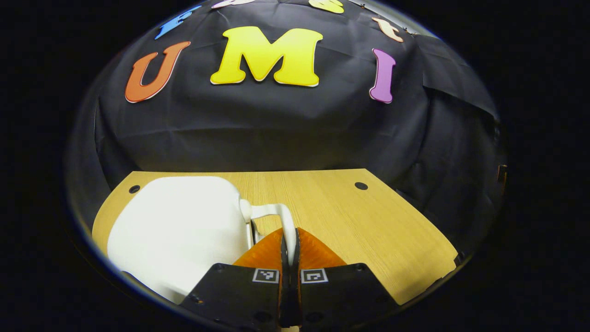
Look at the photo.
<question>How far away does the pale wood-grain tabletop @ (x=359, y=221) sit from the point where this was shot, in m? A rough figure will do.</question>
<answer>0.34 meters</answer>
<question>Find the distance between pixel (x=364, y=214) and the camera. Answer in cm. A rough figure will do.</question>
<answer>36 centimeters</answer>
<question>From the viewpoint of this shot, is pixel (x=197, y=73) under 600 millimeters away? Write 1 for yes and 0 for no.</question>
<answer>1</answer>
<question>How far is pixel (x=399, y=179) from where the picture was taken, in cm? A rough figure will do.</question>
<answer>69 centimeters</answer>
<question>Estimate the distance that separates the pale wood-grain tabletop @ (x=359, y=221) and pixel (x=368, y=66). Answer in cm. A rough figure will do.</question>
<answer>63 centimeters</answer>
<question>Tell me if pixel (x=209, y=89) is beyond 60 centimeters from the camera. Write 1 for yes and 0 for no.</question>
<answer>0</answer>
